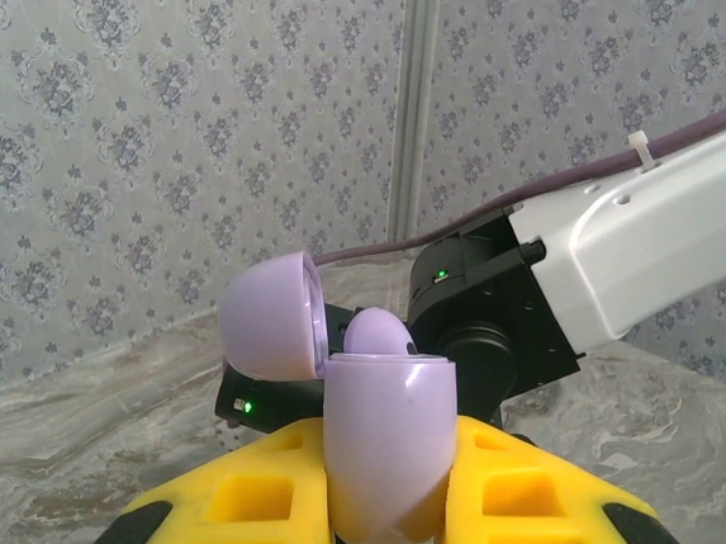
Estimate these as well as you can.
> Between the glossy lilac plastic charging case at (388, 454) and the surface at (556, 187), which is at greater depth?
the surface at (556, 187)
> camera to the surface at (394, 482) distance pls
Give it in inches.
approx. 2.7 in
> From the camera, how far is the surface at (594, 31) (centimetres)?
approx. 66.8 cm
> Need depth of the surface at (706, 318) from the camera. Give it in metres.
approx. 0.670 m
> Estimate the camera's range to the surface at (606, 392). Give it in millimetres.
approx. 581 mm
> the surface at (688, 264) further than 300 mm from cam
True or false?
false
